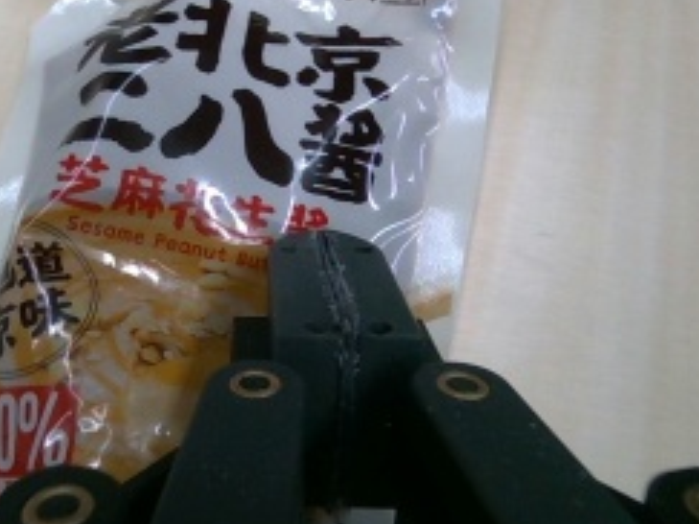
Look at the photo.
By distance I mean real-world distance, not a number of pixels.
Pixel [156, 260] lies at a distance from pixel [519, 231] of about 77 mm.
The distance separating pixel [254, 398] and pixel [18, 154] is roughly 61 mm.
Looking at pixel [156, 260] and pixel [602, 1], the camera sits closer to pixel [156, 260].
